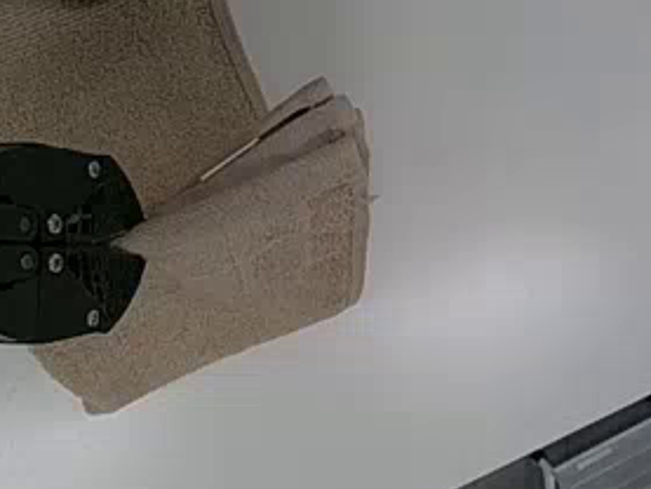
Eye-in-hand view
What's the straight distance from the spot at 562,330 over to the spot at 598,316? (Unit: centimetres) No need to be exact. 4
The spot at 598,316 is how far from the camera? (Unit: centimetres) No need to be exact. 46
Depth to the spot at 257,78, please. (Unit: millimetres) 289
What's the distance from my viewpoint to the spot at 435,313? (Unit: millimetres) 393
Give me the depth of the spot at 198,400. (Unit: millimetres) 349
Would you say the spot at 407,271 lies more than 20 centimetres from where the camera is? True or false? true
